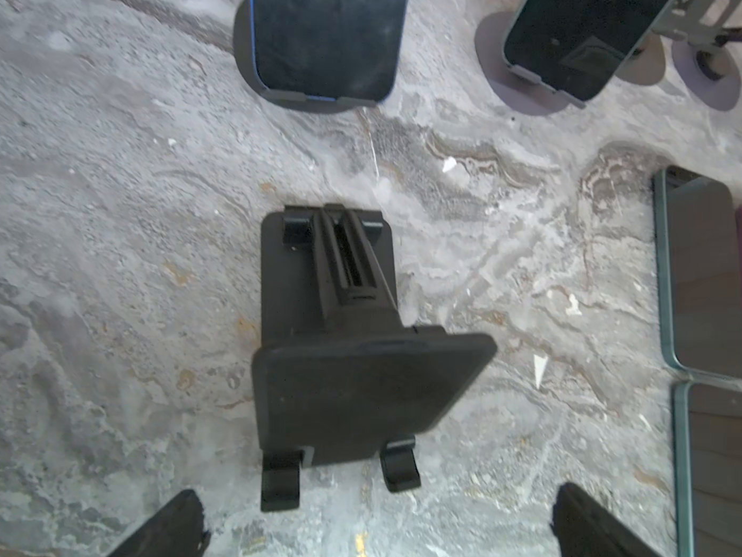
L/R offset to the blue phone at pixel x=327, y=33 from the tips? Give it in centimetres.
I'd say 2.3 cm to the left.
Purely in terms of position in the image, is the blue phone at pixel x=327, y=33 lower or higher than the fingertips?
In the image, the blue phone at pixel x=327, y=33 appears higher than the fingertips.
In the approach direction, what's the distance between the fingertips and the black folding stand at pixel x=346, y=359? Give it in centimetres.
Looks like 0.8 cm.
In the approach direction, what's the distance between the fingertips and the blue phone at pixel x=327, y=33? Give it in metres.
About 0.133 m.
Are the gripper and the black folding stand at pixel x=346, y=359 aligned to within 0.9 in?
no
